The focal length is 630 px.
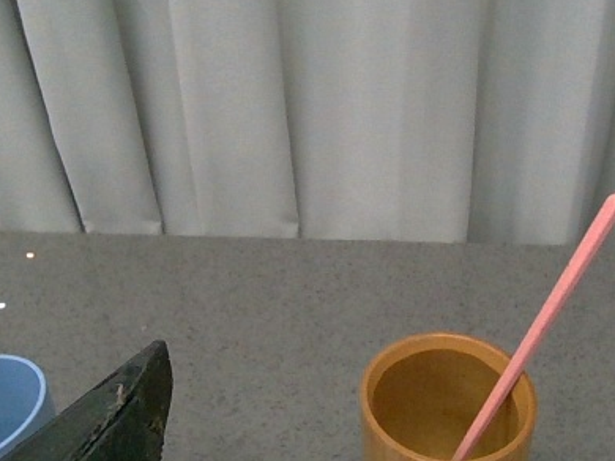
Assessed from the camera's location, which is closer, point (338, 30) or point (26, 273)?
point (338, 30)

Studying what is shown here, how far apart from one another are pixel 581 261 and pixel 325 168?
1.204 feet

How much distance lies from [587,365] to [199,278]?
341mm

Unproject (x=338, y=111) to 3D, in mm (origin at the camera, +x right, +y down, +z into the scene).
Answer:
(29, -110, 578)

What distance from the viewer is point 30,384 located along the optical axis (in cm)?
36.4

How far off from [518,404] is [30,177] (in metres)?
0.52

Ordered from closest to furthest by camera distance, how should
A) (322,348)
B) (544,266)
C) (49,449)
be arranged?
(49,449) → (322,348) → (544,266)

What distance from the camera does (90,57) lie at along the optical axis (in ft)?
1.80

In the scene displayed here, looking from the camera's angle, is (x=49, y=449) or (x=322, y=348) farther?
(x=322, y=348)

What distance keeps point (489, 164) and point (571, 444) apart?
0.956 feet

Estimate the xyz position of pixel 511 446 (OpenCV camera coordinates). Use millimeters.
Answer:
(87, 92, 262)

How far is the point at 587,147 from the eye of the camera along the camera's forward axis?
56.3 centimetres

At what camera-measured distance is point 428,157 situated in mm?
573

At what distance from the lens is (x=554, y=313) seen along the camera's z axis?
0.28 m

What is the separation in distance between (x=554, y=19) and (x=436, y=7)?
10.7cm

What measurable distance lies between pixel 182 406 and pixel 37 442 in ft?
1.32

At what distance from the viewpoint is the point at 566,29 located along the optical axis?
51.2cm

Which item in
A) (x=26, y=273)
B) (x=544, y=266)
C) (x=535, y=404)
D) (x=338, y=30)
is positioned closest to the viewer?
(x=535, y=404)

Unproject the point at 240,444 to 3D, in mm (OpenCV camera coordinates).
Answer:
(-44, 144, 431)

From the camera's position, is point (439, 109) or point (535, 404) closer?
point (535, 404)

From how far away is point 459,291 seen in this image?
0.55m

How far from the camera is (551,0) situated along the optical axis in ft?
1.67

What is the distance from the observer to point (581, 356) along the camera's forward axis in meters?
0.47
